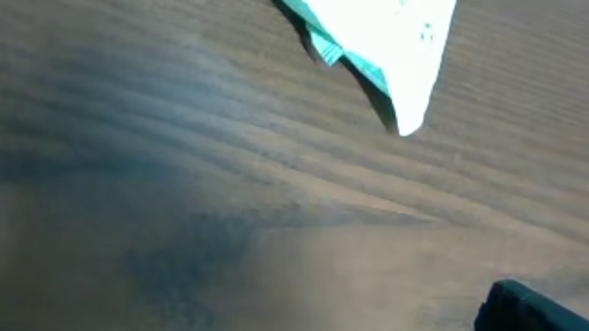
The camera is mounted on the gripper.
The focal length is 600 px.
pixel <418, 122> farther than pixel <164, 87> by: 37 millimeters.
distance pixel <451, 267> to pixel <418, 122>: 54 millimeters.
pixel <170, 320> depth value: 179 millimeters.
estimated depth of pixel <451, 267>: 235 millimeters.
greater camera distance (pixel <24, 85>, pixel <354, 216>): Pixel <354, 216>.
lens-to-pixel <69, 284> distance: 168 millimeters.
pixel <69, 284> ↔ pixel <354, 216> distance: 102 millimeters.
